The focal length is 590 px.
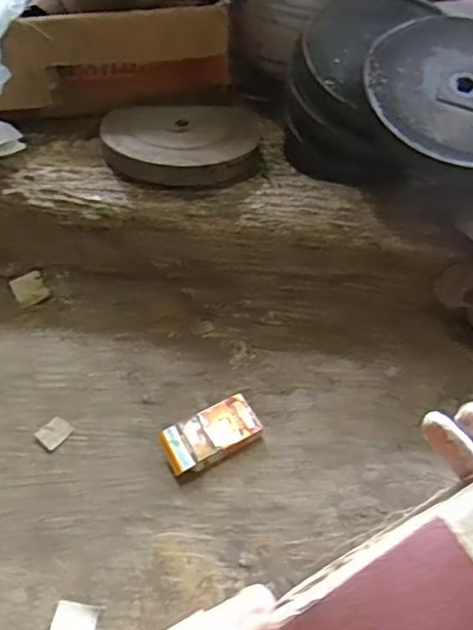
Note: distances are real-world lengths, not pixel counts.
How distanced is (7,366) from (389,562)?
653mm

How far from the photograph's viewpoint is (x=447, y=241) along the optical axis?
2.283 feet

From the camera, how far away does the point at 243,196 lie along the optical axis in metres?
0.744

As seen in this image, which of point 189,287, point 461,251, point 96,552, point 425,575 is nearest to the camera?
point 425,575

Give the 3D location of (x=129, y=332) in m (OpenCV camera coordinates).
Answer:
(-0.135, 0.022, 0.747)

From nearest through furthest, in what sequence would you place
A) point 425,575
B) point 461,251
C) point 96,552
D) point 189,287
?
point 425,575, point 96,552, point 461,251, point 189,287

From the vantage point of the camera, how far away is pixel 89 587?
0.581 metres

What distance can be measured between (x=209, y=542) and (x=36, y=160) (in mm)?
532

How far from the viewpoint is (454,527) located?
0.155m

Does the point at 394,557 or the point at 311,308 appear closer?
the point at 394,557

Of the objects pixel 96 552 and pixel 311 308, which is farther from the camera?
pixel 311 308

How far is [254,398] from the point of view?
69.3 cm

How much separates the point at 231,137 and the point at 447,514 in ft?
2.245

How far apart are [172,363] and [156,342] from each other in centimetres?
3.7

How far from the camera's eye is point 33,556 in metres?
0.595

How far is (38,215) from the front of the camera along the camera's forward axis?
2.463 ft

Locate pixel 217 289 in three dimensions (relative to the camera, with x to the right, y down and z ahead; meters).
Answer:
(-0.024, -0.032, 0.764)

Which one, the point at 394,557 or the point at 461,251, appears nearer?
the point at 394,557

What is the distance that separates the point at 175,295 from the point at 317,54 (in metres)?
0.350

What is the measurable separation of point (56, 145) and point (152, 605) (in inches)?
23.79

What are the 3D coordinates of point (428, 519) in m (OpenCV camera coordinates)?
(0.052, 0.055, 0.156)

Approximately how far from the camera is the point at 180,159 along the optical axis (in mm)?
727

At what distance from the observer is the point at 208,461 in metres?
0.641
